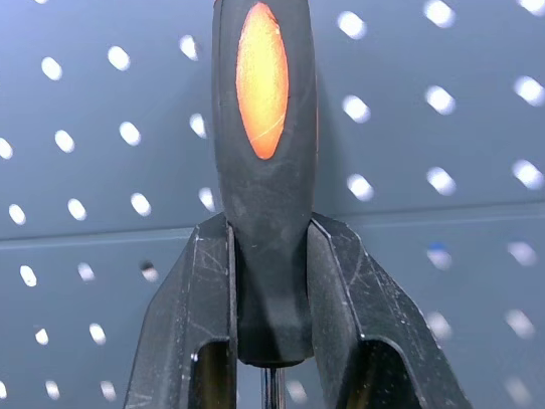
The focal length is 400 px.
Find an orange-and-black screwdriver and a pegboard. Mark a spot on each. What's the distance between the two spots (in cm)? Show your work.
Orange-and-black screwdriver: pixel (263, 115), depth ≈ 8.0 cm
Pegboard: pixel (33, 115), depth ≈ 13.7 cm
Offset in the image plane ≈ 7.7 cm
Depth offset = 13.7 − 8.0 = 5.7 cm
Straight-line distance = √(offset in the image plane² + depth offset²) = √(7.7² + 5.7²) = 9.6 cm
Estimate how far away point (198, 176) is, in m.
0.133
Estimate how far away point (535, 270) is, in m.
0.127
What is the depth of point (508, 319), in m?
0.130
